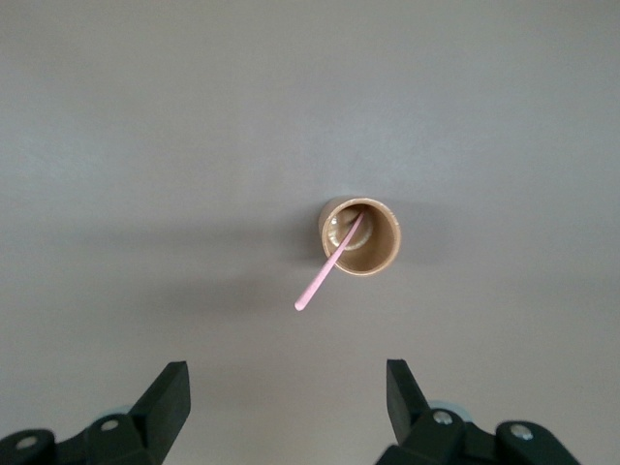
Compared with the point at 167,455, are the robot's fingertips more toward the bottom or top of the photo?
top
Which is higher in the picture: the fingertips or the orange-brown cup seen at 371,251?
the orange-brown cup seen at 371,251
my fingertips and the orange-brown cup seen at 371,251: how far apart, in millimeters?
301
